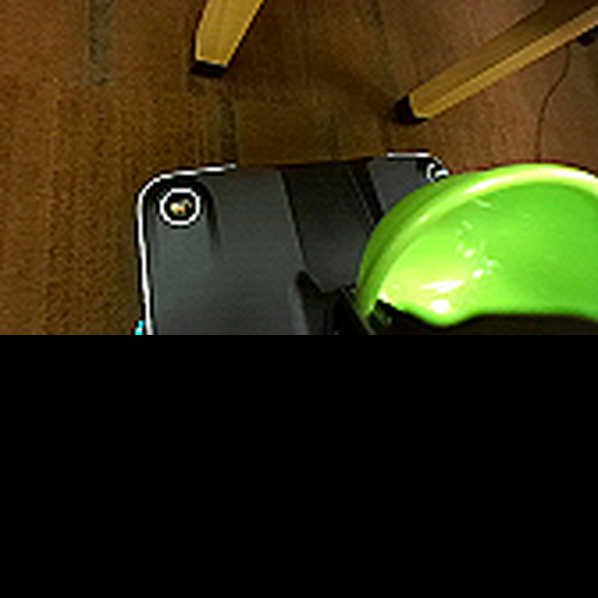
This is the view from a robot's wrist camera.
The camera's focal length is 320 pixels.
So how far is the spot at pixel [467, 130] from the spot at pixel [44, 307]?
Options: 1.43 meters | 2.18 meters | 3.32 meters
1.43 meters

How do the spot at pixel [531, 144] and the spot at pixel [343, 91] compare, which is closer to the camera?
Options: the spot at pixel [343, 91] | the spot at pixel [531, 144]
the spot at pixel [343, 91]

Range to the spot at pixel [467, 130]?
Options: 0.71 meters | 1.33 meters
1.33 meters

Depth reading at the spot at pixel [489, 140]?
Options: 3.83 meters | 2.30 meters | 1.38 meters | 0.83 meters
1.38 meters

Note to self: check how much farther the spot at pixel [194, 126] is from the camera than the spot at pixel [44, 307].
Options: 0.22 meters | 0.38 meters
0.22 meters

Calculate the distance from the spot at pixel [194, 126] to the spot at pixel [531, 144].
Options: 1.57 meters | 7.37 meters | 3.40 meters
1.57 meters

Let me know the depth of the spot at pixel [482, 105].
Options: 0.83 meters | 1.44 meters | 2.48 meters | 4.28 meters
1.44 meters

